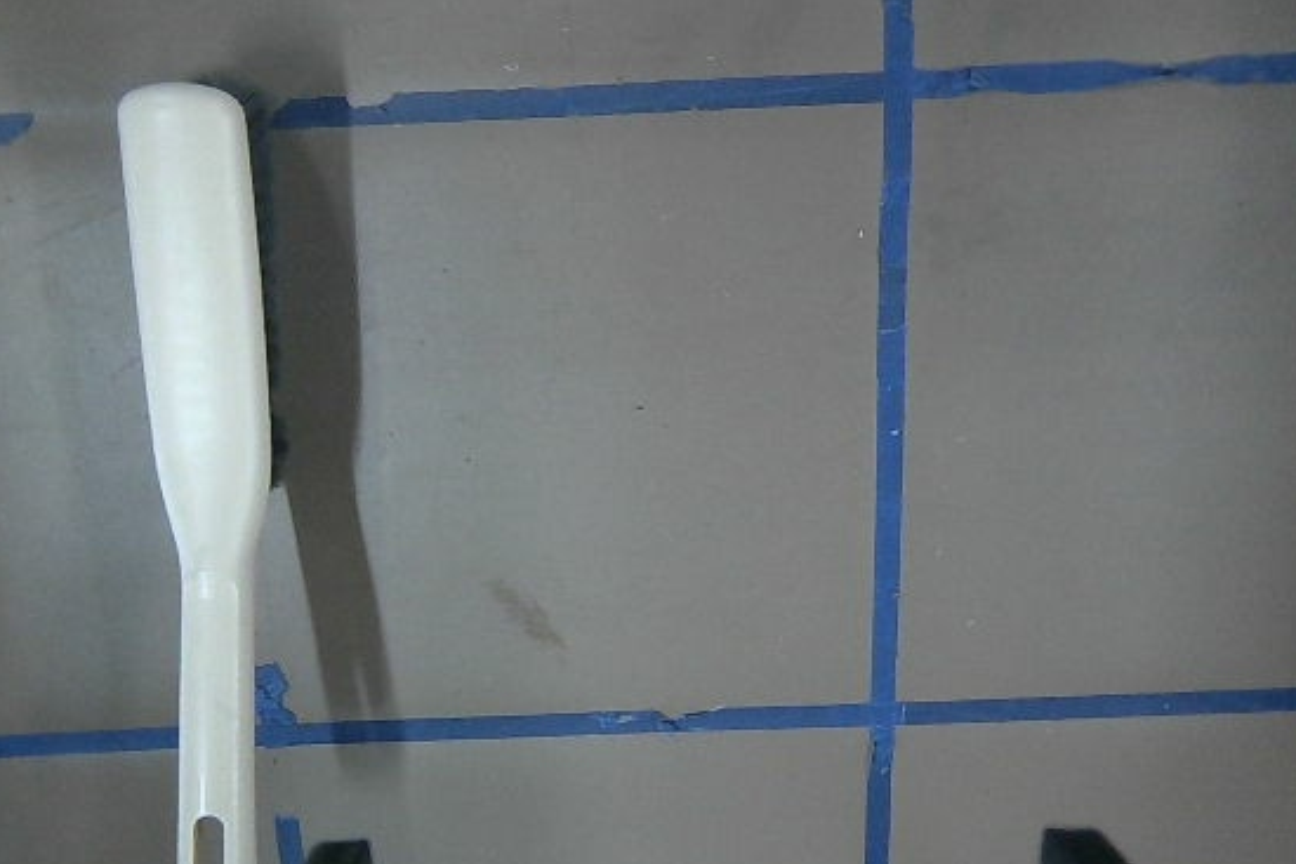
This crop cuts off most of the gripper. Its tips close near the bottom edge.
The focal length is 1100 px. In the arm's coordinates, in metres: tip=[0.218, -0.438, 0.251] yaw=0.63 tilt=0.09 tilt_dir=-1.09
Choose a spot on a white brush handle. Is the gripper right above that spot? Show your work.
White brush handle: pixel (184, 161)
Where the gripper would land: (658, 484)
Error right in the image ≈ -0.145 m
Error up in the image ≈ 0.117 m
Image right, in the arm's axes = (cos(yaw), sin(yaw)) = (cos(0.63), sin(0.63)) = (0.808, 0.589)
Image up, in the arm's axes = (-sin(yaw), cos(yaw)) = (-0.589, 0.808)
Move = error right · image right + error up · image up = -0.145 · (0.808, 0.589) + 0.117 · (-0.589, 0.808) = (-0.186, 0.009) m
Target = tip + move = (0.218, -0.438) + (-0.186, 0.009) = (0.032, -0.429) m
Distance to move = √((-0.186)² + 0.009²) = 0.186 m
Lined up (within 0.02 m)? 0.186 ≥ 0.02, so no
